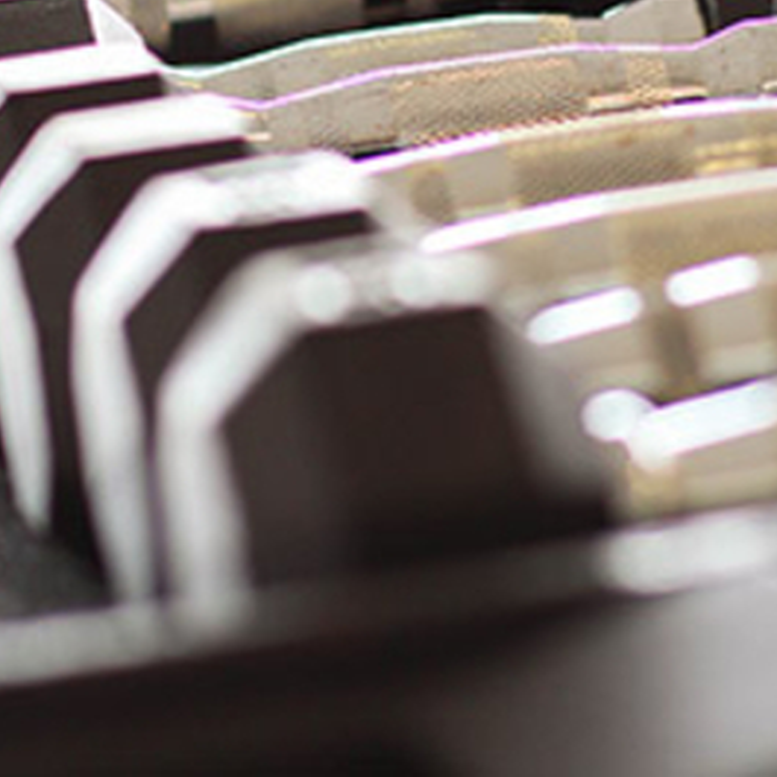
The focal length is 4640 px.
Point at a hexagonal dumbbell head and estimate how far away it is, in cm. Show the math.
Location: (365, 426)
Opposite edges: (159, 444), (576, 409)
Size in the image = √((576 − 159)² + (444 − 409)²) = 418 px
Actual size ≈ 7.8 cm
Depth = focal length × actual size ÷ size in the image = 4640 × 7.8 ÷ 418 = 86.6 cm
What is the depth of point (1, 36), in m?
1.163
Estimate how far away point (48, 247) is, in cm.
100.7
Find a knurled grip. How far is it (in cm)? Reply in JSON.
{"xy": [664, 148], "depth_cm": 109.9}
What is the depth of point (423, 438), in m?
0.862
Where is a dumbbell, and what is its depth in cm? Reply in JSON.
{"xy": [353, 133], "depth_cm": 116.6}
